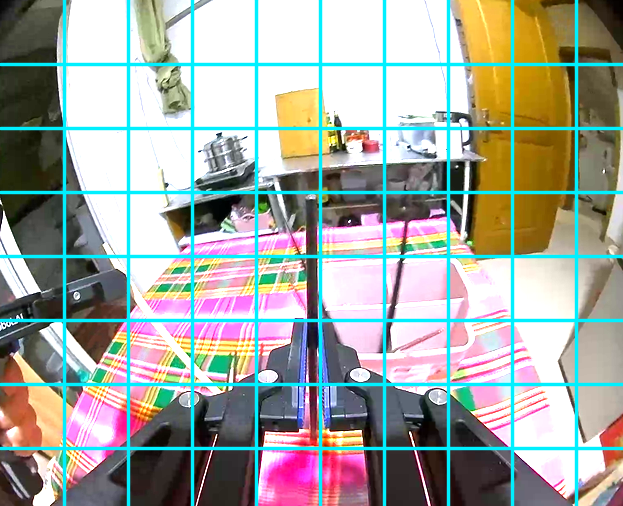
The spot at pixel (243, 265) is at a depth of 573 millimeters.
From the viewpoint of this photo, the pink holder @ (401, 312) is 226 millimeters away.
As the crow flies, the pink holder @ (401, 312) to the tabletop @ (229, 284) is 388 millimeters.
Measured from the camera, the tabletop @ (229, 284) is 513 millimeters away.
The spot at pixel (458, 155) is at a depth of 1056 millimeters.
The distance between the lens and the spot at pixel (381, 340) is 248 millimeters.
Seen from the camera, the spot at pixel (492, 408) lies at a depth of 196 millimeters.
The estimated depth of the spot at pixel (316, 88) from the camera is 1312 millimeters.
